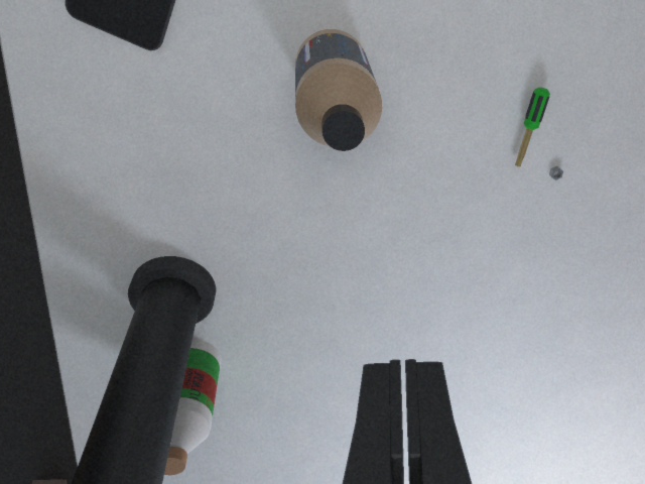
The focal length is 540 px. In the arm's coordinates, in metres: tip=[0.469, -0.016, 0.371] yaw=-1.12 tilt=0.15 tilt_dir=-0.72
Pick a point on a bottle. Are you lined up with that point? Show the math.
Bottle: at (336, 90)
Going straight down, the gripper lands at: (324, 3)
Offset right in the image ≈ -0.001 m
Offset up in the image ≈ -0.034 m
Image right, in the arm's axes = (cos(yaw), sin(yaw)) = (cos(-1.12), sin(-1.12)) = (0.436, -0.900)
Image up, in the arm's axes = (-sin(yaw), cos(yaw)) = (0.900, 0.436)
Move = offset right × image right + offset up × image up = -0.001 × (0.436, -0.900) + (-0.034) × (0.900, 0.436) = (-0.031, -0.014) m
Target = tip + move = (0.469, -0.016) + (-0.031, -0.014) = (0.438, -0.030) m
Distance to move = √((-0.031)² + (-0.014)²) = 0.034 m
Lined up (within 0.02 m)? 0.034 ≥ 0.02, so no
